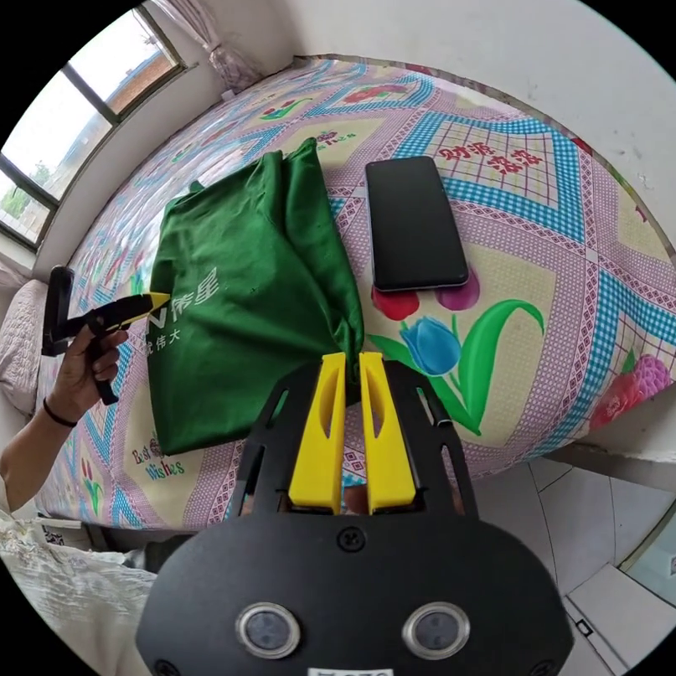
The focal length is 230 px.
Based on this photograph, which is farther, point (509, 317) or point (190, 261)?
point (190, 261)

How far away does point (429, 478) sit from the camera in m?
0.058

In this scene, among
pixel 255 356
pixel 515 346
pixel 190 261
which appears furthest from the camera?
pixel 190 261

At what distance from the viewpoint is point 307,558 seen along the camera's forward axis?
37mm

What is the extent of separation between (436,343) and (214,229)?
0.328 m

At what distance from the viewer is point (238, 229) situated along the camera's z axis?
0.278m

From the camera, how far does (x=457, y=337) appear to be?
0.178 m

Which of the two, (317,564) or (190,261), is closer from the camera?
(317,564)

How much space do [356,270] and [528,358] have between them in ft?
0.578

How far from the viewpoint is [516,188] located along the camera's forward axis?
7.68 inches

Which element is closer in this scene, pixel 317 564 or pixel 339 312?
pixel 317 564

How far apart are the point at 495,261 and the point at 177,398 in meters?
0.366

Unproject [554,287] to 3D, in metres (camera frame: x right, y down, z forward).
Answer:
(0.203, -0.053, 0.161)

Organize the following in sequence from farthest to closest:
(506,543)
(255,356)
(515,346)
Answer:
(255,356) > (515,346) > (506,543)

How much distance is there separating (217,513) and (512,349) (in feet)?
1.165

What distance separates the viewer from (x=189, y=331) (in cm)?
25.1

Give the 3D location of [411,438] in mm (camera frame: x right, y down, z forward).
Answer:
(24, 33, 71)

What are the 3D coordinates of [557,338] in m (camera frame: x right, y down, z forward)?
(0.194, -0.004, 0.152)

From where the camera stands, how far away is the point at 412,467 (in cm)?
6.2

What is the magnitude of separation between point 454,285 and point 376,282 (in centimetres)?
6.7

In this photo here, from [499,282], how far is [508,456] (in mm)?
161

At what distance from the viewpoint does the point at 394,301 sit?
200mm

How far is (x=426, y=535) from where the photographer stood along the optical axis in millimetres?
39
